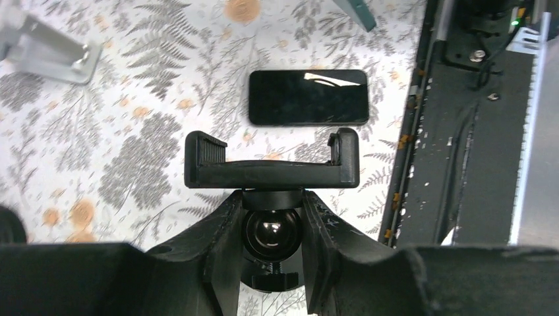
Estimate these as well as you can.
1. Order the spot at <239, 170> and the spot at <442, 108> by distance to the camera: which is closest?
the spot at <239, 170>
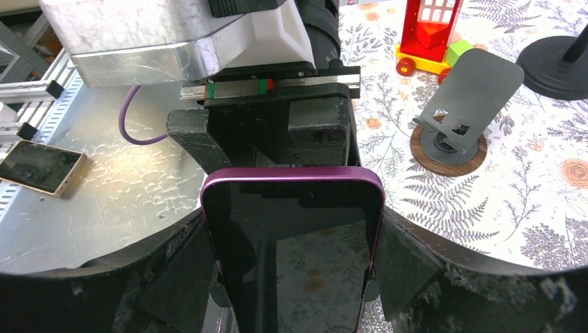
2. Order the spot at <113, 161> and the spot at <364, 177> by distance to the camera: which is closest?
the spot at <364, 177>
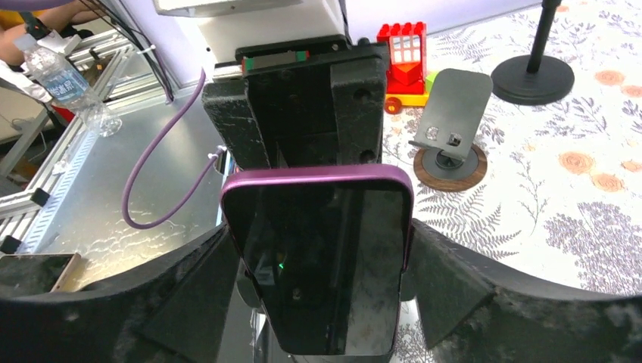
3. Order the spot at <599, 171> and the spot at <82, 268> by distance to the camera: which is closest?
the spot at <599, 171>
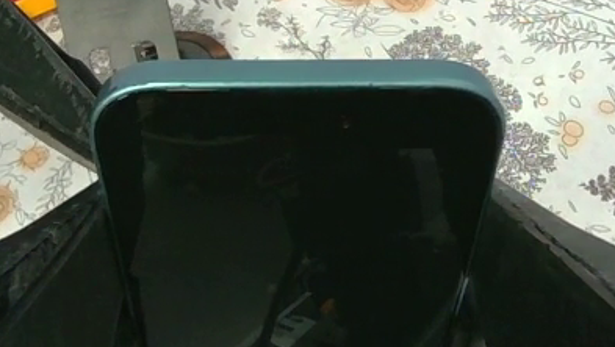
4. Order the spot at <24, 218> and the spot at <168, 193> by distance to the camera: which is closest?
the spot at <168, 193>
